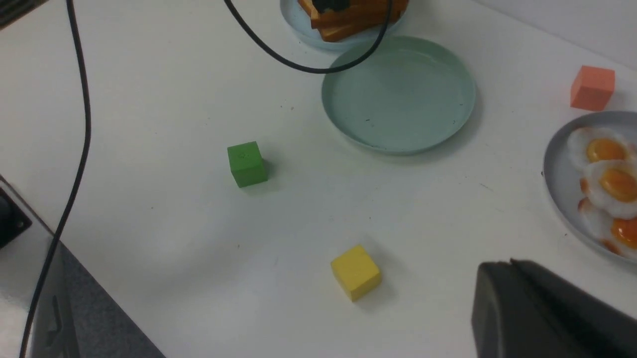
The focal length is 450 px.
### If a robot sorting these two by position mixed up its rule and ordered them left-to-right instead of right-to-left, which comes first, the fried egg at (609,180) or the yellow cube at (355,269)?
the yellow cube

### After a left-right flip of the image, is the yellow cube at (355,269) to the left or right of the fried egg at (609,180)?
right

